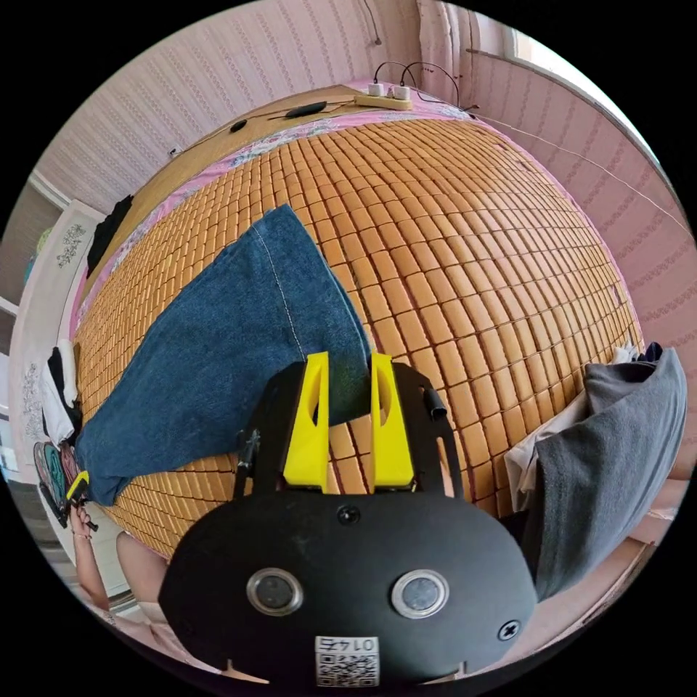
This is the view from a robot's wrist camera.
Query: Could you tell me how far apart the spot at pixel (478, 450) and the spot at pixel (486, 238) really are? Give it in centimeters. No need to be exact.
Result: around 25 cm
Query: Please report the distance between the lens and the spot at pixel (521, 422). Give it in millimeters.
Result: around 154 mm
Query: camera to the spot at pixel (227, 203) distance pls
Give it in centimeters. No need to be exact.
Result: around 29 cm
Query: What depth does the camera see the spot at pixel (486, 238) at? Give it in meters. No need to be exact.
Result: around 0.20 m
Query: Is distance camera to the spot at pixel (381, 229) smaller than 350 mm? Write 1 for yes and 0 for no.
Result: 1
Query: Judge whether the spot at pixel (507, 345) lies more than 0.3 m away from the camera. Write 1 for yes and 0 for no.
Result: 0
